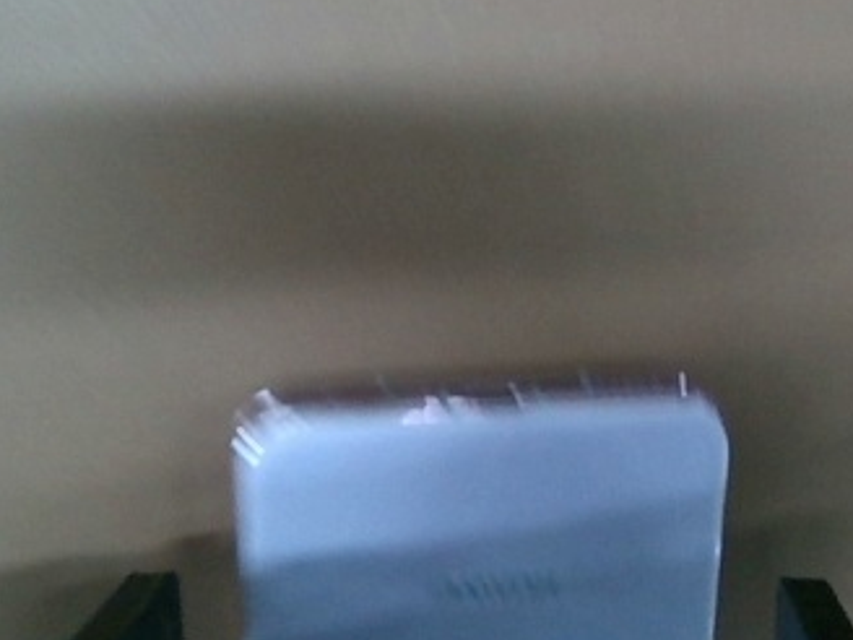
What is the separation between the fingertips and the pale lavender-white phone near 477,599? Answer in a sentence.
The distance separating the pale lavender-white phone near 477,599 from the fingertips is 0.5 in.
